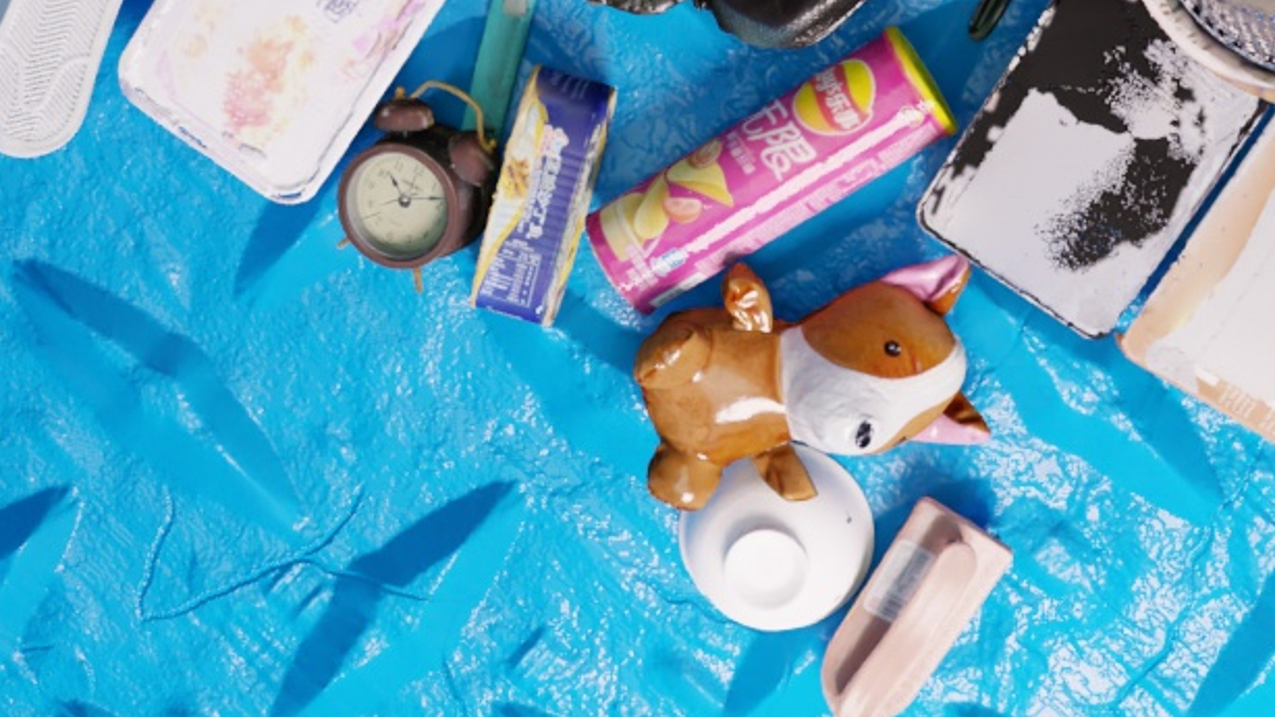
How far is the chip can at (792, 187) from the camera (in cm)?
108.4
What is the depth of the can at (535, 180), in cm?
109.8
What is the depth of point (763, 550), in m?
1.089
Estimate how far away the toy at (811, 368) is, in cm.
107.8
